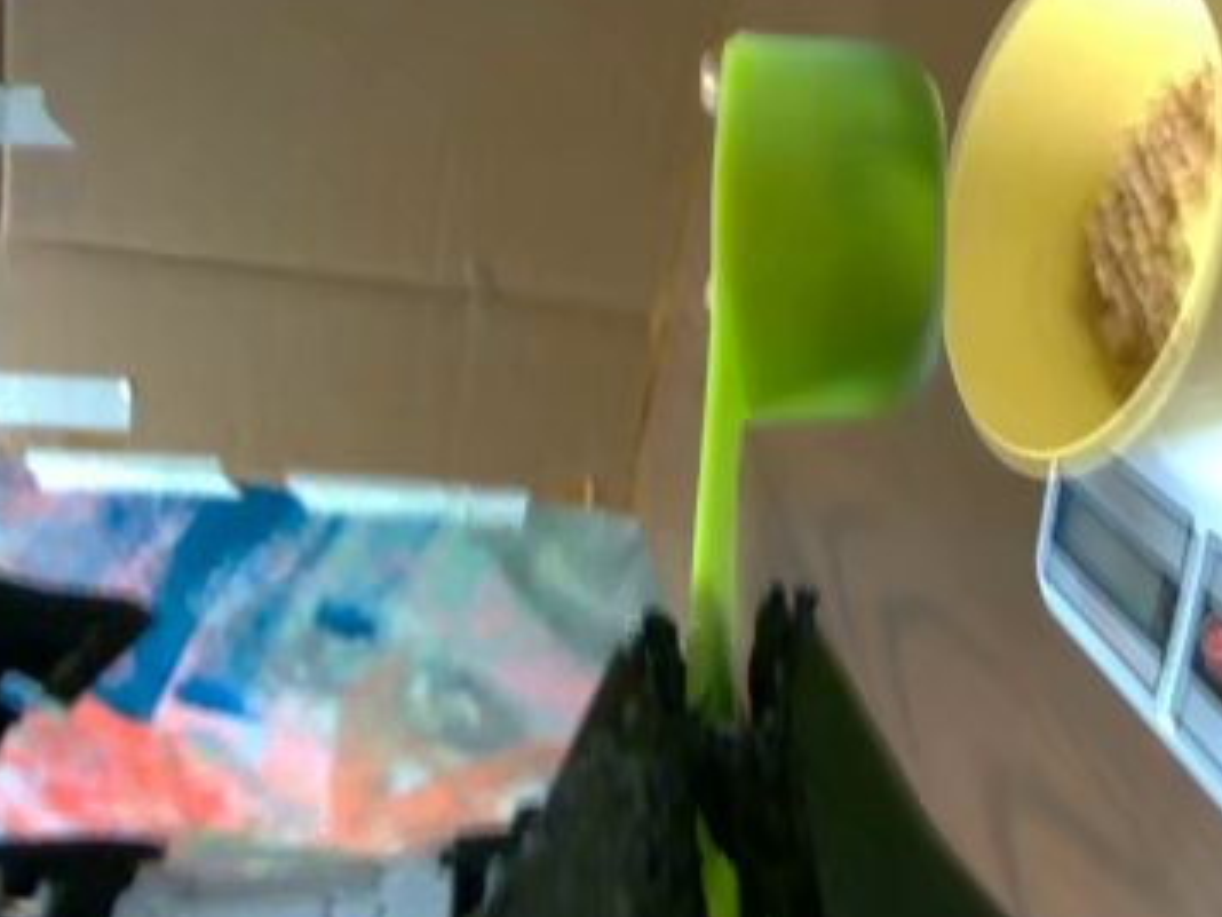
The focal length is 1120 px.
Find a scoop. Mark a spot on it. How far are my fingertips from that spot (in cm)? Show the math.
Where the fingertips would meet: pixel (687, 726), depth ~ 9.5 cm
Scoop: pixel (825, 101), depth ~ 11.3 cm
Ahead = object depth - fingertip depth = 11.3 - 9.5 = 1.8 cm
Right of the fingertips ~ 1.4 cm
Down from the fingertips ~ -5.7 cm
Distance = sqrt(ahead**2 + right**2 + down**2) = sqrt(1.8**2 + 1.4**2 + (-5.7)**2) = 6.1 cm
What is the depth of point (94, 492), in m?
1.039
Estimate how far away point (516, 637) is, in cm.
115.9
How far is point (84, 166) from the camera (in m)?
0.952
